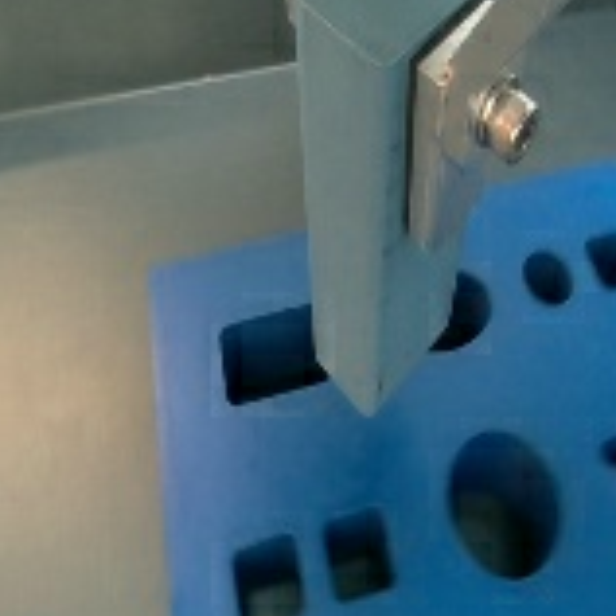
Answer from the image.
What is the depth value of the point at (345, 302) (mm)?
166 millimeters
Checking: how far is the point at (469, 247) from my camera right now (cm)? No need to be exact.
27 centimeters
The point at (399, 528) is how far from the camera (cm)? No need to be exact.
22 centimeters
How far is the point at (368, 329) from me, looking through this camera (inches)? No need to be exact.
6 inches
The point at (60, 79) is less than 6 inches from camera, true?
No
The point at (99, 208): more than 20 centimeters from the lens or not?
Yes
